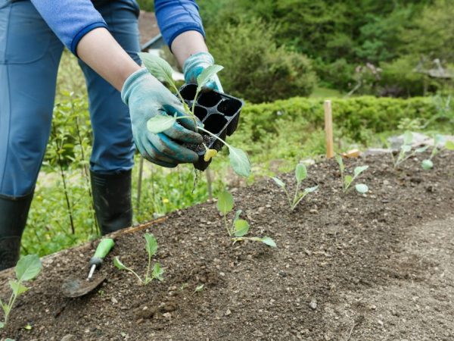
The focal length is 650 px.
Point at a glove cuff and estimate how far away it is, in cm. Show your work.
Pixel: (131, 83)
Endpoints: (121, 98), (143, 68)
Span in the image = sqrt((143 - 121)**2 + (98 - 68)**2) = 37 px
Real span ~ 8.2 cm
Depth = focal length * real span / span in the image = 650 * 8.2 / 37 = 144.1 cm
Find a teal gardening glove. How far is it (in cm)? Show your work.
Pixel: (150, 107)
Endpoints: (132, 73), (181, 163)
Span in the image = sqrt((181 - 132)**2 + (163 - 73)**2) = 102 px
Real span ~ 21.4 cm
Depth = focal length * real span / span in the image = 650 * 21.4 / 102 = 136.4 cm
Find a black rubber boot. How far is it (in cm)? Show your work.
Pixel: (112, 201)
Endpoints: (110, 174), (114, 230)
Span in the image = sqrt((114 - 110)**2 + (230 - 174)**2) = 56 px
Real span ~ 17.2 cm
Depth = focal length * real span / span in the image = 650 * 17.2 / 56 = 199.6 cm
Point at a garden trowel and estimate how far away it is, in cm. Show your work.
Pixel: (89, 283)
Endpoints: (71, 296), (113, 239)
Span in the image = sqrt((113 - 71)**2 + (296 - 239)**2) = 71 px
Real span ~ 16.7 cm
Depth = focal length * real span / span in the image = 650 * 16.7 / 71 = 152.9 cm
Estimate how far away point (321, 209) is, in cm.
177.9
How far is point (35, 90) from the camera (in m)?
1.66
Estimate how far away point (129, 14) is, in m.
1.85
